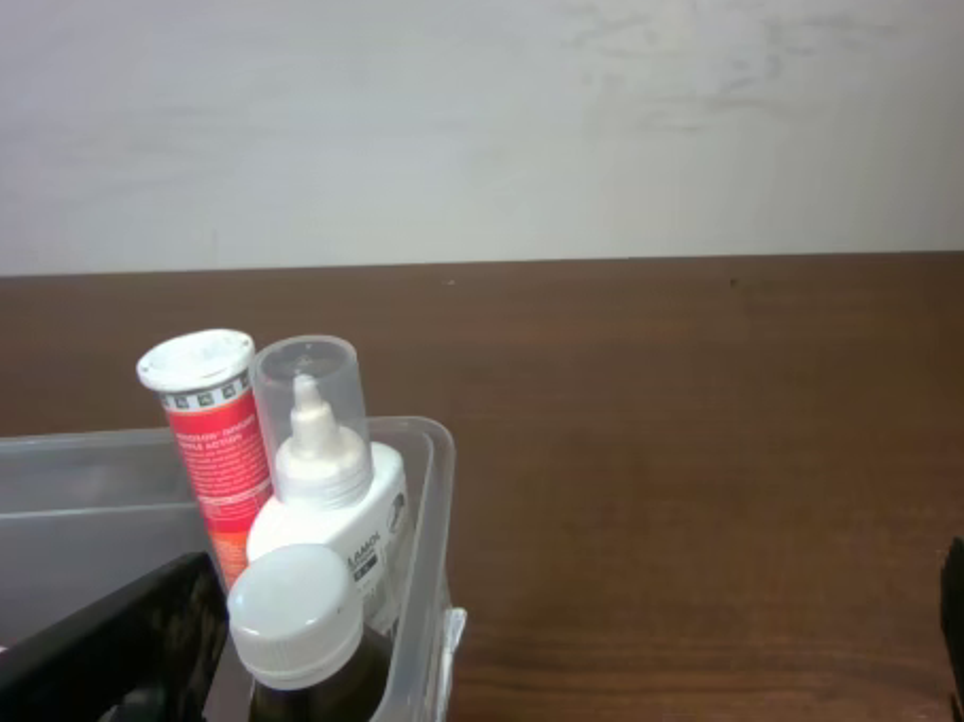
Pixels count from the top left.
Sideways distance, fingertips to the dark bottle at pixel (313, 655)? Give it in cm.
Answer:
left 5.6 cm
To get my fingers lined up with the white cap at pixel (294, 602), which way and how far do I move sideways? Give it in cm.
Answer:
left 6.2 cm
How far must you still advance to be level with the dark bottle at pixel (313, 655)? Give it in cm.
Answer:
approximately 4.2 cm
What is the projected distance from the fingertips to the white cap at pixel (294, 602) along the approach direction? Give it in cm.
Answer:
approximately 5.0 cm
To have my jaws aim straight at the white cap at pixel (294, 602), which way in my camera view: up or down?
Answer:
down
